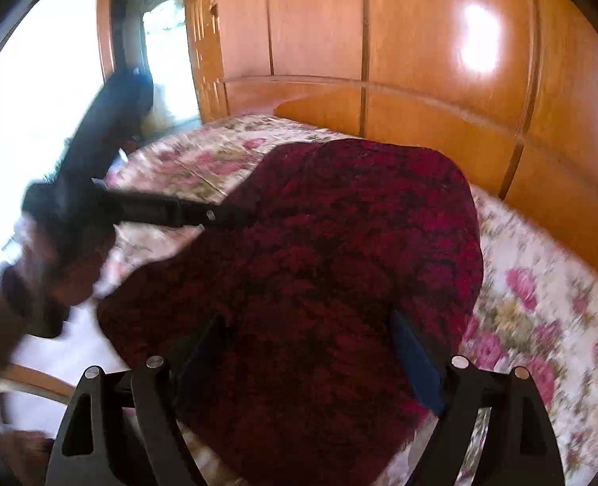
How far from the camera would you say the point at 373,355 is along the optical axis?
9.8cm

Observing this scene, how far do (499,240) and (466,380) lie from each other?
288 millimetres

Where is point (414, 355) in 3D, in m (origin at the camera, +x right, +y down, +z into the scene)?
(0.045, 0.043, 0.079)

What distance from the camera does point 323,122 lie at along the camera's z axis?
2.135 feet

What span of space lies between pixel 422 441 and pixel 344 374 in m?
0.093

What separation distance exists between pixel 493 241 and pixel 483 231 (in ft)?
0.067

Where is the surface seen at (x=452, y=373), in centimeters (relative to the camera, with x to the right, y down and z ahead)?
(5.1, 4.3, 6.0)

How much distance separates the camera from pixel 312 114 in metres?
0.663

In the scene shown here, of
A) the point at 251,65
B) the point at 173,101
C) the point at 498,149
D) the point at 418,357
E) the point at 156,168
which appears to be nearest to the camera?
the point at 418,357

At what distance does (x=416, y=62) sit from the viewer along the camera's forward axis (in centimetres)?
36.5

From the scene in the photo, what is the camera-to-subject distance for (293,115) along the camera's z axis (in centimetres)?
72.2

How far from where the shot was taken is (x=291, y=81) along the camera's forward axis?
0.649m

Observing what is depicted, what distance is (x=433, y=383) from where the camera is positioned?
2.47 inches

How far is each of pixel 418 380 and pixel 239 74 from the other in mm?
1093

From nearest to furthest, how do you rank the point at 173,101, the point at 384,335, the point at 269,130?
the point at 384,335 < the point at 269,130 < the point at 173,101

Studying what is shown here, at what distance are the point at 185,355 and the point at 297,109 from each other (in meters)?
0.781

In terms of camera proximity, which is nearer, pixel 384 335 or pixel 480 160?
pixel 384 335

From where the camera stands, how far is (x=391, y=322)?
0.104 metres

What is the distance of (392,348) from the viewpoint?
99 millimetres

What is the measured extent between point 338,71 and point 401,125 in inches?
9.05

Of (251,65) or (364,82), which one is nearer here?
(364,82)

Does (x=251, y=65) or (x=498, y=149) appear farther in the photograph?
(x=251, y=65)

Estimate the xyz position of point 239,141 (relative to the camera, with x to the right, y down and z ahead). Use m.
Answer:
(-0.139, -0.235, 0.515)
